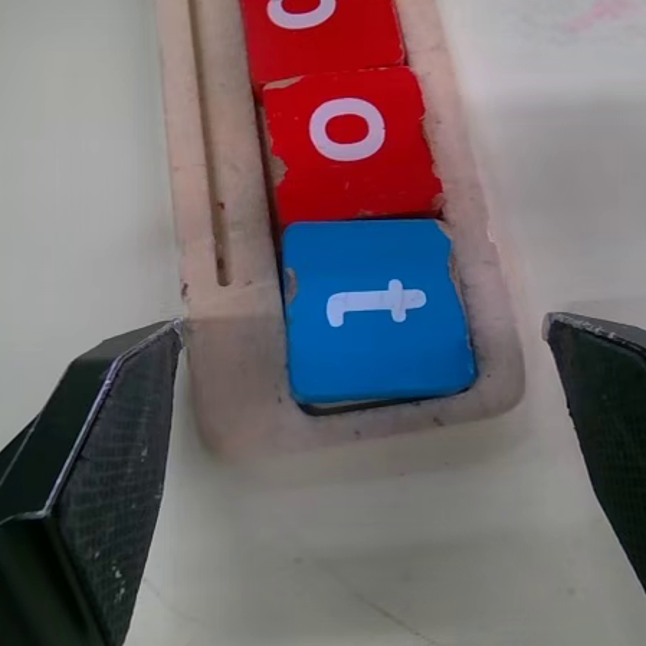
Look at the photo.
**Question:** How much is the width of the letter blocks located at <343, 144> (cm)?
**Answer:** 2.8 centimeters

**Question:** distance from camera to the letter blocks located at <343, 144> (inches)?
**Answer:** 4.2 inches

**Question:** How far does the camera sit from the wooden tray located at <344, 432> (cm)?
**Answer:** 10.1 centimeters

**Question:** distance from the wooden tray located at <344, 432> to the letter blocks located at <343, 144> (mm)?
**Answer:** 53 millimeters

